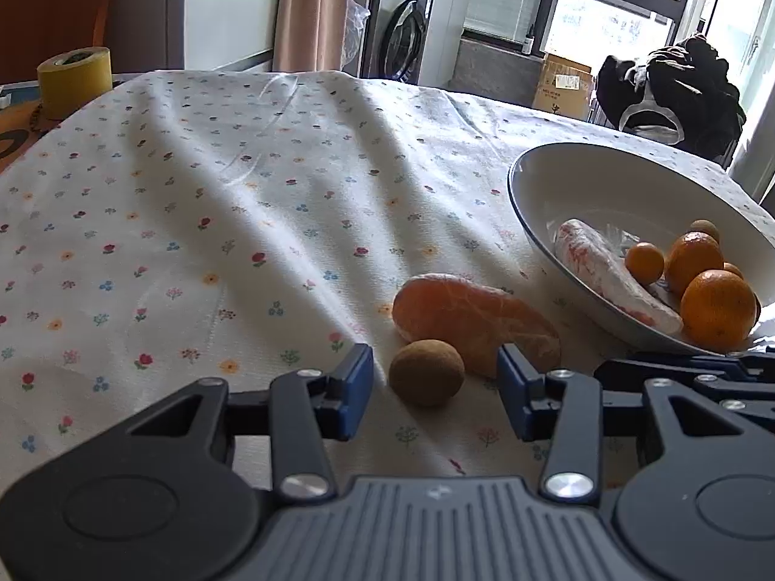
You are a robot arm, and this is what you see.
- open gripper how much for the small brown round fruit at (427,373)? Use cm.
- 2.7 cm
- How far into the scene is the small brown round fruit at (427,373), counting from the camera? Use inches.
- 6.2 in
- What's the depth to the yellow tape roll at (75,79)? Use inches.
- 11.3 in
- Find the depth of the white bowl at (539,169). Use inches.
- 10.7 in
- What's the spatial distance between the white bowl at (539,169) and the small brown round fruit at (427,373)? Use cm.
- 16.0 cm
